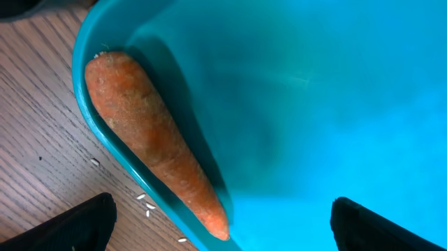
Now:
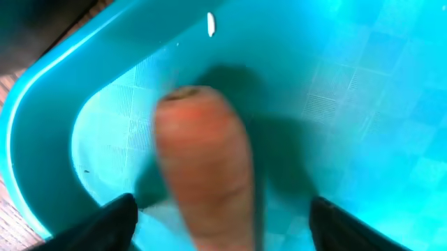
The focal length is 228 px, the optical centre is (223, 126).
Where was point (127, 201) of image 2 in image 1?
on the gripper
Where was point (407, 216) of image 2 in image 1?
[371, 126]
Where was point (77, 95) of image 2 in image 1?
[129, 26]
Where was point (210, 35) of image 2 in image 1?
out of view
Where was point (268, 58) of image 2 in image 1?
out of view
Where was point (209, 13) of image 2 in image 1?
out of view
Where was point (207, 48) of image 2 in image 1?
out of view
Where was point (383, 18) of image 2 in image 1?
out of view
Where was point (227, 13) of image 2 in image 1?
out of view
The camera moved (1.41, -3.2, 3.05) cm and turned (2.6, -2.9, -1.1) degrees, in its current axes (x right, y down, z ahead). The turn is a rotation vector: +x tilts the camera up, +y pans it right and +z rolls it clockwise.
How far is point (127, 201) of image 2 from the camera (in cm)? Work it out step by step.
Same point in image 1: it moves with the camera, so can't triangulate
Depth ≈ 8.6 cm
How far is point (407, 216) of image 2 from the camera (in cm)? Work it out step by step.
Same point in image 1: (371, 126)
Lens distortion: small
Without the rotation = (371, 126) rotated by (-2.6, 2.9, 1.1) degrees = (388, 140)
Parallax in y = 140 - 216 = -76 px
Pixels from centre = 140 - 126 = 14 px
Depth = (focal length · move down - pixels from centre · move ahead) / parallax = (228 · (-3.2) - 14 · 3.05) / (-76) = (-729.6 - 42.7) / (-76) = -772.3 / (-76) = 10.2 cm
